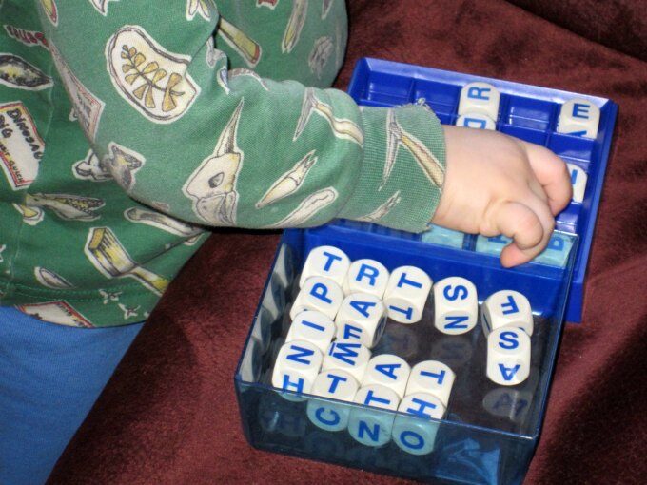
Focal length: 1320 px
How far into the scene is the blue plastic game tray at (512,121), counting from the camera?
57 cm
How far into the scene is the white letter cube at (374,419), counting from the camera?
44 cm
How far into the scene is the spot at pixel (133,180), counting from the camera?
45 cm
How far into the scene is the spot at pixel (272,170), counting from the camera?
46 cm
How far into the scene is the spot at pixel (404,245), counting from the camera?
51 cm
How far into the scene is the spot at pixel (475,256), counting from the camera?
50 cm
